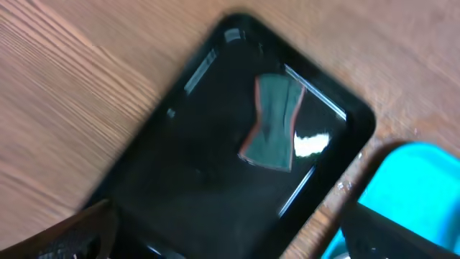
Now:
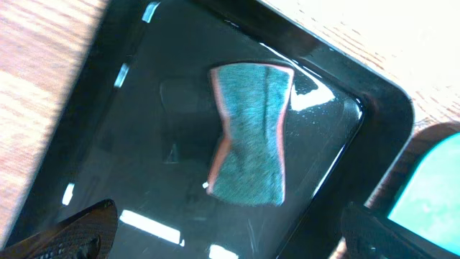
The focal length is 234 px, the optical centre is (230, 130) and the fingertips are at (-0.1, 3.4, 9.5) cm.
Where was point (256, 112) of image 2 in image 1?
[280, 107]
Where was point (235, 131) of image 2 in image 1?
[265, 117]
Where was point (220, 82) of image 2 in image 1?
[260, 84]
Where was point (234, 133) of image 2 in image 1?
[264, 118]
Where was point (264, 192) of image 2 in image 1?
[279, 159]
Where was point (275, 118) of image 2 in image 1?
[291, 113]
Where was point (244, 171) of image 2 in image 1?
[268, 142]
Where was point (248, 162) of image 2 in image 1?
[271, 137]
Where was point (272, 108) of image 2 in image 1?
[289, 106]
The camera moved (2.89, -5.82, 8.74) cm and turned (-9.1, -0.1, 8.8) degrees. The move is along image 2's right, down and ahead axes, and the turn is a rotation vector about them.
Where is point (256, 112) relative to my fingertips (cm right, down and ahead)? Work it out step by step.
In image 1: (280, 107)
Lens distortion: small
With the camera's turn undone = (280, 107) rotated by (9.1, 0.1, -8.8) degrees = (275, 61)
Disparity in y = 61 − 112 = -51 px
Pixels from centre = 61 − 130 = -69 px
Depth = (focal length × move down − pixels from centre × move ahead) ÷ disparity = (234 × (-5.82) − (-69) × 8.74) ÷ (-51) = (-1361.88 − (-603.06)) ÷ (-51) = -758.82 ÷ (-51) = 14.9 cm
Right of the camera = (x − centre x) × depth ÷ focal length = (256 − 230) × 14.9 ÷ 234 = 1.7 cm
Down from the camera = (y − centre y) × depth ÷ focal length = (112 − 130) × 14.9 ÷ 234 = -1.1 cm
Offset = (right, down, depth) − fingertips = (1.7, -1.1, 14.9) − (-0.1, 3.4, 9.5) = (1.8, -4.5, 5.4) cm
Between the fingers? no
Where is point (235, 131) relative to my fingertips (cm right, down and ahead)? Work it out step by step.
In image 1: (265, 117)
Lens distortion: small
With the camera's turn undone = (265, 117) rotated by (9.1, 0.1, -8.8) degrees = (261, 74)
Disparity in y = 74 − 131 = -57 px
Pixels from centre = 74 − 130 = -56 px
Depth = (focal length × move down − pixels from centre × move ahead) ÷ disparity = (234 × (-5.82) − (-56) × 8.74) ÷ (-57) = (-1361.88 − (-489.44)) ÷ (-57) = -872.44 ÷ (-57) = 15.3 cm
Right of the camera = (x − centre x) × depth ÷ focal length = (235 − 230) × 15.3 ÷ 234 = 0.3 cm
Down from the camera = (y − centre y) × depth ÷ focal length = (131 − 130) × 15.3 ÷ 234 = 0.1 cm
Offset = (right, down, depth) − fingertips = (0.3, 0.1, 15.3) − (-0.1, 3.4, 9.5) = (0.4, -3.3, 5.8) cm
Between the fingers? no
